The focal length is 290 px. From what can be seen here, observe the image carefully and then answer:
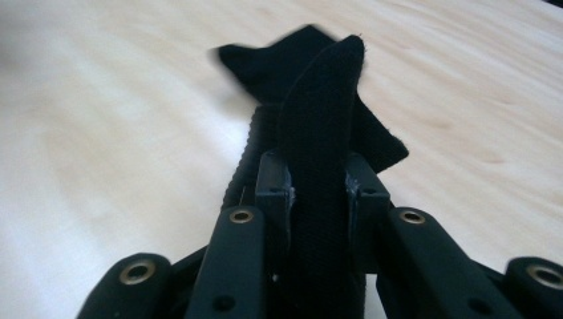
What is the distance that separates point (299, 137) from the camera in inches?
3.57

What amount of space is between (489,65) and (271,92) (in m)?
0.209

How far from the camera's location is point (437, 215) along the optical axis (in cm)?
18.5

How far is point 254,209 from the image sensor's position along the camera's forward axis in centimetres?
7.5

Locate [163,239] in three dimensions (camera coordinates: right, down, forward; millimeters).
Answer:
(-70, 48, 173)

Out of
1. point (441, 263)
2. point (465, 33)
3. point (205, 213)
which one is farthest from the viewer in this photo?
point (465, 33)

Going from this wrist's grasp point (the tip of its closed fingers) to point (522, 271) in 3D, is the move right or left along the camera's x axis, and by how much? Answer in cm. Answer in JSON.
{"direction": "right", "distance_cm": 4.0}

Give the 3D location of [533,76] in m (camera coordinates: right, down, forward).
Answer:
(0.229, -0.076, 0.259)

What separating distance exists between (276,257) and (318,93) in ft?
0.165

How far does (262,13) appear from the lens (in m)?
0.297

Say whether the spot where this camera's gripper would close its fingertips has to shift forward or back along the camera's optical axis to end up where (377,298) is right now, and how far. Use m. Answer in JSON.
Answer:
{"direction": "forward", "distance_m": 0.045}

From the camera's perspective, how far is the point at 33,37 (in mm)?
266

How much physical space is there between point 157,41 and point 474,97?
11.32 inches

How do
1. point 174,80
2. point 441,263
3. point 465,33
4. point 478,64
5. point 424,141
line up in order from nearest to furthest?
point 441,263 < point 424,141 < point 174,80 < point 478,64 < point 465,33

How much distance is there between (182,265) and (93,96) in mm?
220

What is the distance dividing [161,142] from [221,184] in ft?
0.188

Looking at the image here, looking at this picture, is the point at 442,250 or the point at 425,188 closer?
the point at 442,250

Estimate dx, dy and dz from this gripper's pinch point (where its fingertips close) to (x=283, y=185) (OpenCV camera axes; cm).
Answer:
(-0.8, -0.1, -3.2)

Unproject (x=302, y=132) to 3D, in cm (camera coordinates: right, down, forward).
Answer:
(0.7, -0.9, 9.0)

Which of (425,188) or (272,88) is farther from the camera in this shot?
(272,88)

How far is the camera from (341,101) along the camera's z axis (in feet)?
0.289

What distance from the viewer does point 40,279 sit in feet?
0.519

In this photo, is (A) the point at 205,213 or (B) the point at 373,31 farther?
(B) the point at 373,31

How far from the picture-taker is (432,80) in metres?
0.252

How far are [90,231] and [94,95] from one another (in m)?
0.118

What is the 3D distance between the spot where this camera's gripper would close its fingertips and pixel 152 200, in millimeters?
119

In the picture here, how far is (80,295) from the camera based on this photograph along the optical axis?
155 millimetres
